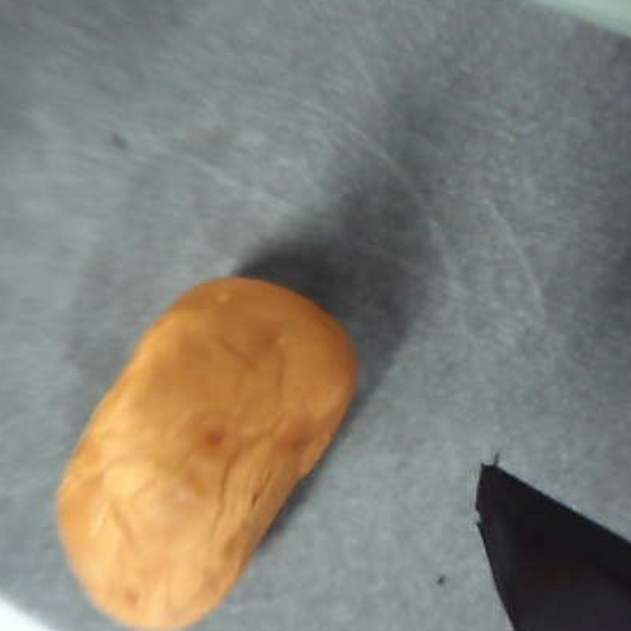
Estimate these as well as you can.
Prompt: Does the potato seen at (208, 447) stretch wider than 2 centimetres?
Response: Yes.

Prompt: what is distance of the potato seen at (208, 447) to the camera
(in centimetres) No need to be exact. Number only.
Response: 15

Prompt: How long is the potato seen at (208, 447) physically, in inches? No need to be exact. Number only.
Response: 3

